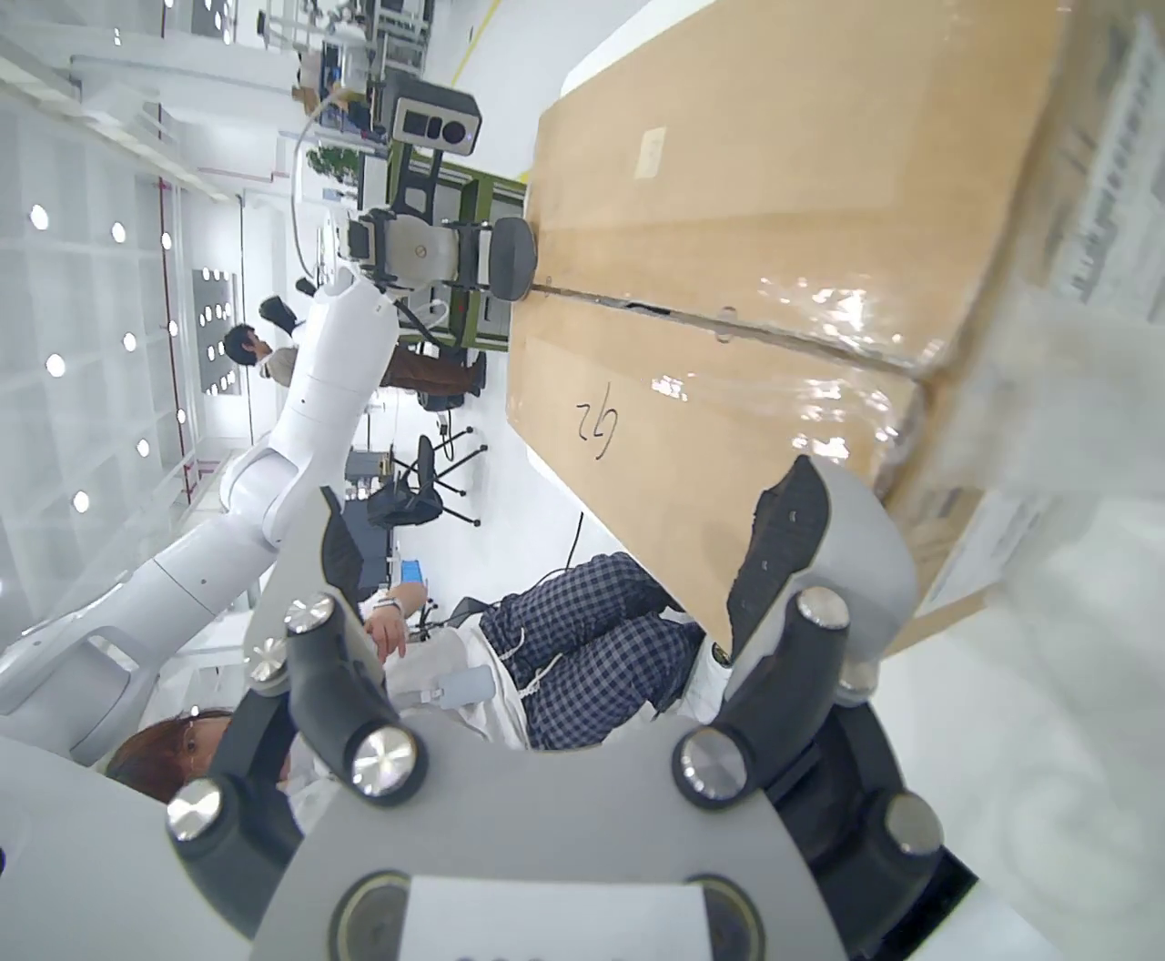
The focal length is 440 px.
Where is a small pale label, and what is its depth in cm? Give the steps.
Position in the image: (653, 141)
Edge pixels: (645, 178), (655, 128)
Size in pixels = sqrt((655 - 645)^2 + (178 - 128)^2) = 51 px
Physical size ≈ 2.1 cm
Depth = focal length * physical size / size in pixels = 440 * 2.1 / 51 = 18.1 cm
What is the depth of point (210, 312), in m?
5.40
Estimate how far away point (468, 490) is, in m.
3.46
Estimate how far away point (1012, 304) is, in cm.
9.3
